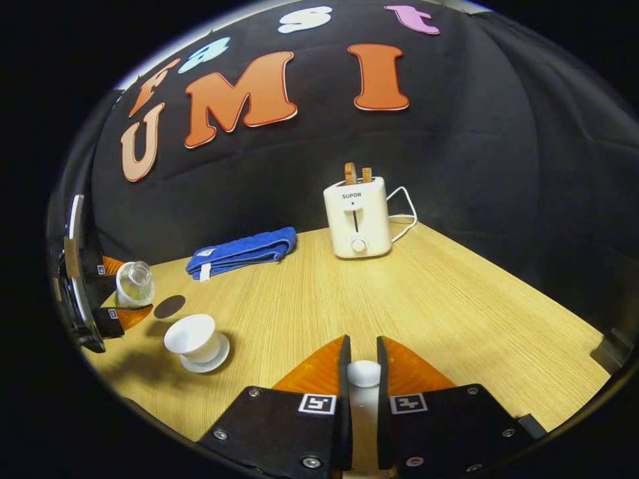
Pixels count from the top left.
### How far is the spot at pixel column 521, row 243 from me, looking through this camera?
50.7 centimeters

### Let me know the depth of the spot at pixel column 359, row 199.
41.3 centimeters

### Which has the lower depth value, the spot at pixel column 374, row 302 or the spot at pixel column 251, row 115?
the spot at pixel column 374, row 302

